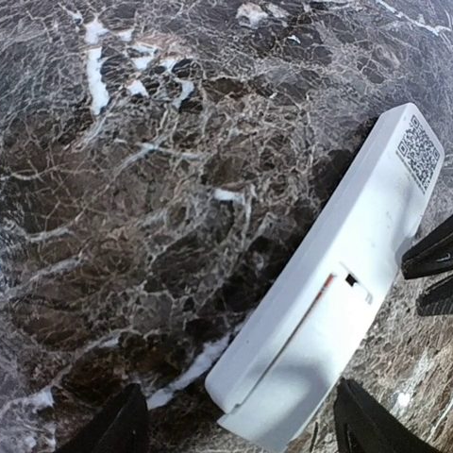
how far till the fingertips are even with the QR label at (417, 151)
roughly 6.5 centimeters
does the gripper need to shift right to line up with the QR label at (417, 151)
yes
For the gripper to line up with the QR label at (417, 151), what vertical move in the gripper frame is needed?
6.7 centimeters up
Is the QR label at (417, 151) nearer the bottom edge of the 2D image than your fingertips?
no
